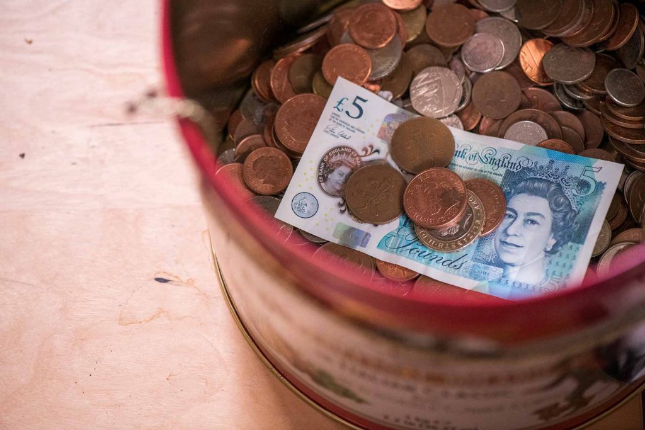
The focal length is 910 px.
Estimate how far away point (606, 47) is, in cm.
38.9
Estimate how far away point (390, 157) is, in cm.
38.6
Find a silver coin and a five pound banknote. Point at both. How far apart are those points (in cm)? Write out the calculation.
Silver coin: at (569, 63), depth ~ 38.8 cm
Five pound banknote: at (487, 262), depth ~ 36.8 cm
Gap across the image ~ 9.2 cm
Depth gap = 38.8 - 36.8 = 2.0 cm
Straight-line distance = sqrt(gap across the image**2 + depth gap**2) = sqrt(9.2**2 + 2.0**2) = 9.4 cm
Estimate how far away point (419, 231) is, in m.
0.366
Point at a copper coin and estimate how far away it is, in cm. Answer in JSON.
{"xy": [435, 198], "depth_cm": 36.1}
